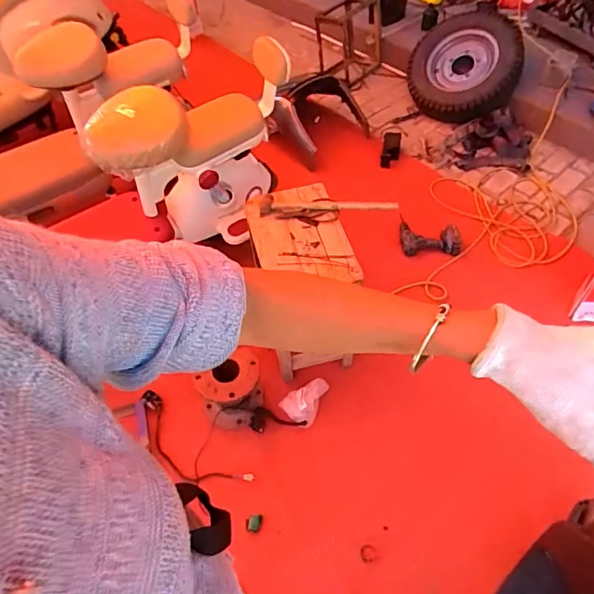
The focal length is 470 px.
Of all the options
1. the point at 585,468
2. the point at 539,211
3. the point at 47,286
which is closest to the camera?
the point at 47,286

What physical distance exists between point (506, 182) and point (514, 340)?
6.955 feet

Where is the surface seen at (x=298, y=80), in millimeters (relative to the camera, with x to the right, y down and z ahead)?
(5, -1105, 2401)

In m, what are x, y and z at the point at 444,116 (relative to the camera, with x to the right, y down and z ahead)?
(0.753, -0.924, 2.402)

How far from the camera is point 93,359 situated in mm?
272

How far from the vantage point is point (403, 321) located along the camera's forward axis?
1.073ft

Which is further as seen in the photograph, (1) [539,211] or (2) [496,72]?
(2) [496,72]

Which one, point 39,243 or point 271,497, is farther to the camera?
point 271,497

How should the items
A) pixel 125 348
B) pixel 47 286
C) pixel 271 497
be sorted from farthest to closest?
1. pixel 271 497
2. pixel 125 348
3. pixel 47 286

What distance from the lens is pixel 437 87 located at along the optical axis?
2437 millimetres

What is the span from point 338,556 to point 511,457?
532 mm

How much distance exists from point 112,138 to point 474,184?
63.67 inches

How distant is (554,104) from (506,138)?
0.853 feet

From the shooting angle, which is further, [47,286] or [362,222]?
[362,222]

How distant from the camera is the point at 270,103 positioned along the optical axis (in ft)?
5.275

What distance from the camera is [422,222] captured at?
210.5 centimetres

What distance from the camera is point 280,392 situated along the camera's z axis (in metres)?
1.572

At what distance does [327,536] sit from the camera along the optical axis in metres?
1.277

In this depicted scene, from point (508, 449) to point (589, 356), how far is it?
1137 millimetres

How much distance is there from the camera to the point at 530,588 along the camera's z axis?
0.823 m

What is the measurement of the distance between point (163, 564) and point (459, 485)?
1.194 metres

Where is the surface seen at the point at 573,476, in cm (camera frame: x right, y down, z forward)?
(69.9, 45.4, 118.9)

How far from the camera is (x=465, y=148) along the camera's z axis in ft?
7.518
